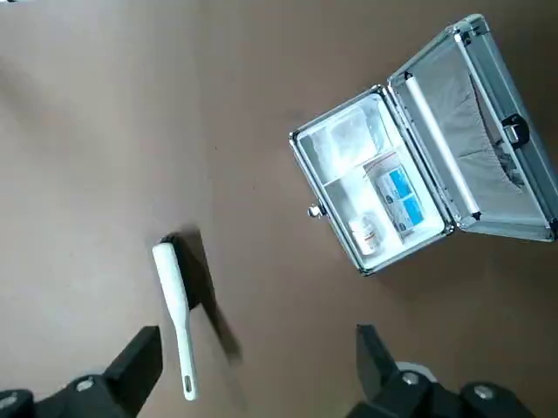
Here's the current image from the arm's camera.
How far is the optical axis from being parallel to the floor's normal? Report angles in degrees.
6
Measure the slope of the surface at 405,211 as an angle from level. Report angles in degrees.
1
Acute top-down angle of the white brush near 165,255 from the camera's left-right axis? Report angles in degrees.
76
